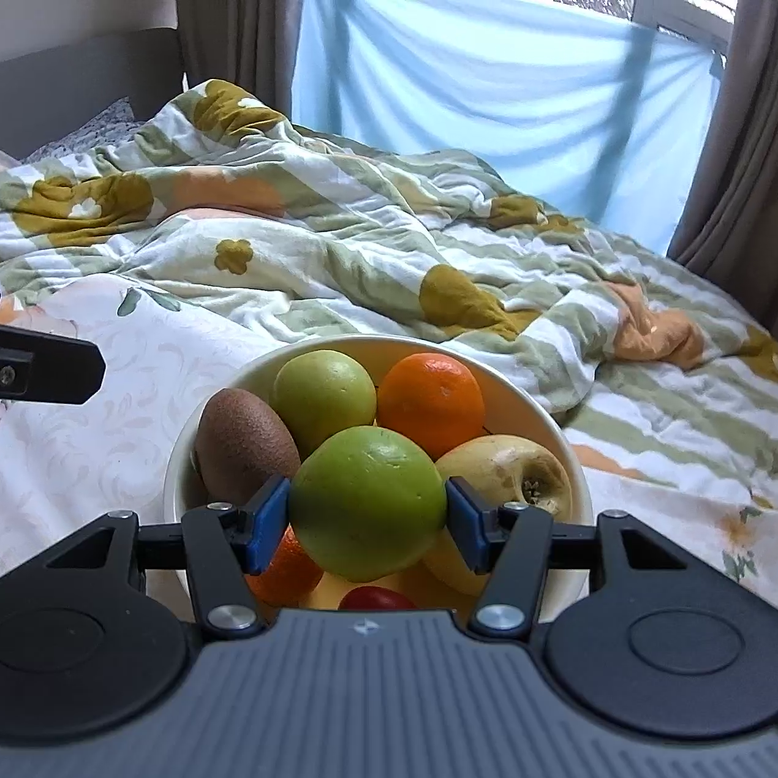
**Question:** If the photo were cut vertically halfway between the green apple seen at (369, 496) and the kiwi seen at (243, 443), would the green apple be on the right or left piece?
**Answer:** right

**Question:** If the kiwi slides right in the image, does the sideways gap between it and the green apple get smaller?
**Answer:** yes

**Question:** Would the kiwi take up more of the picture if it were relocated to the green apple's position?
**Answer:** yes

